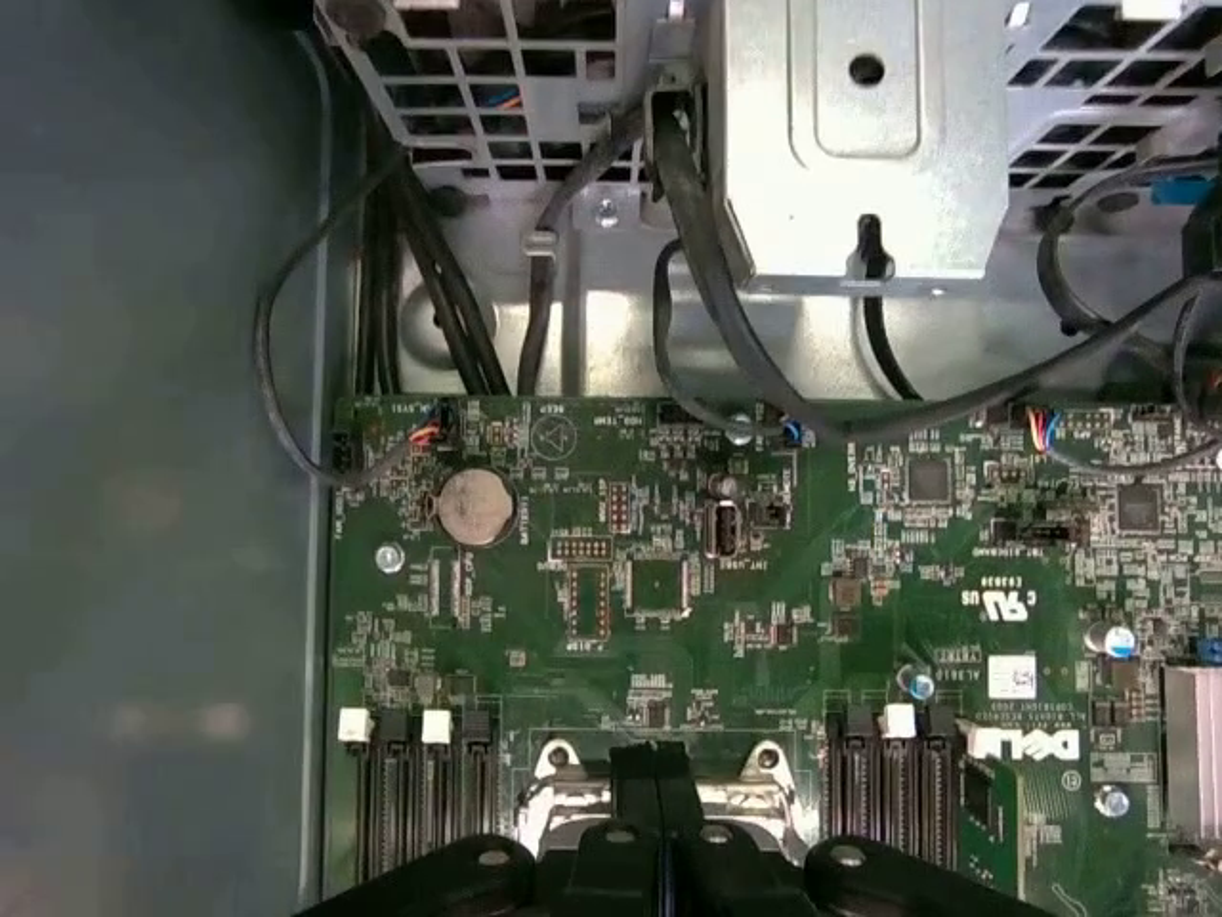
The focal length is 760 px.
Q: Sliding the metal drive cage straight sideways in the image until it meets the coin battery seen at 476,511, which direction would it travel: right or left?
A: left
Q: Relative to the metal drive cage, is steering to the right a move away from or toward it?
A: toward
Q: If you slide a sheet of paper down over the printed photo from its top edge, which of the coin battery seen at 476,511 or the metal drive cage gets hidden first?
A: the metal drive cage
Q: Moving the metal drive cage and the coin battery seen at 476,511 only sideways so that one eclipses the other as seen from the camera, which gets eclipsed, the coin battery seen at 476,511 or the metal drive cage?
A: the coin battery
